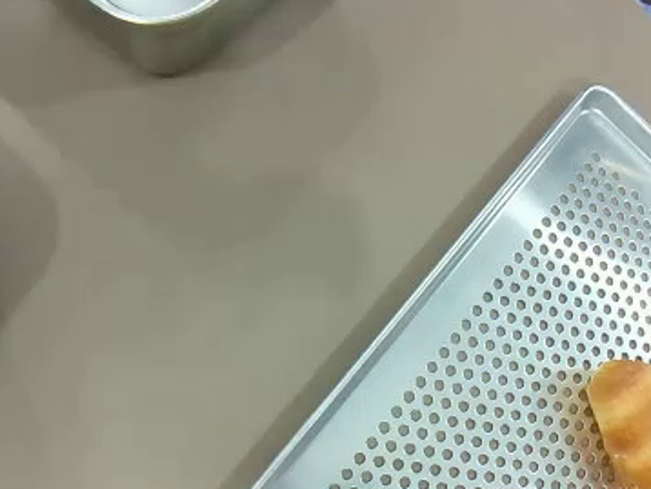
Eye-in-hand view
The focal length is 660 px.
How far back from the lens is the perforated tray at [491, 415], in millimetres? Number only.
266
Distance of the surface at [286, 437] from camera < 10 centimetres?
Nope
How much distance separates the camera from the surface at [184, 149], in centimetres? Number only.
28.1
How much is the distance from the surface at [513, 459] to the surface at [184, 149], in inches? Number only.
7.7
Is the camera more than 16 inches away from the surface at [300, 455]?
Nope
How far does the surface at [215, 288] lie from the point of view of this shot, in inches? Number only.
10.5
